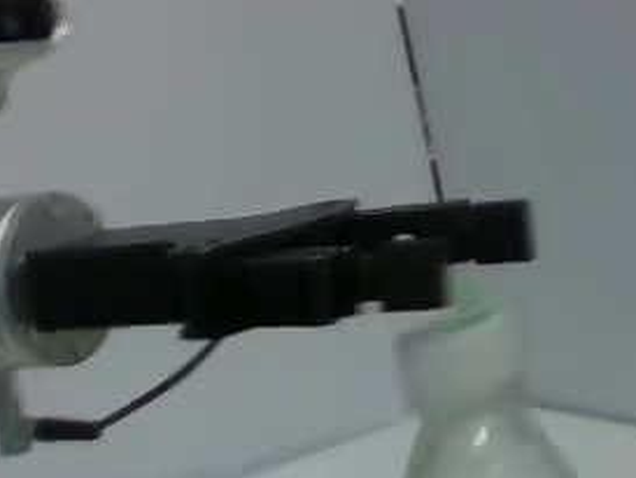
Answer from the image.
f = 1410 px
From the viewpoint of this photo, the spot at pixel (x=530, y=364) is 0.967 meters away.
The camera's distance to the spot at pixel (x=476, y=332) comes out to 0.365 meters.
Between the spot at pixel (x=371, y=66) and the spot at pixel (x=590, y=26), the one more in the foreground is the spot at pixel (x=590, y=26).
The picture puts the spot at pixel (x=336, y=367) at a depth of 0.990 meters.
Of the two, the spot at pixel (x=469, y=336) and the spot at pixel (x=61, y=152), the one nearest the camera is the spot at pixel (x=469, y=336).
Between the spot at pixel (x=530, y=364) and the spot at pixel (x=590, y=26), the distance is 0.261 meters.
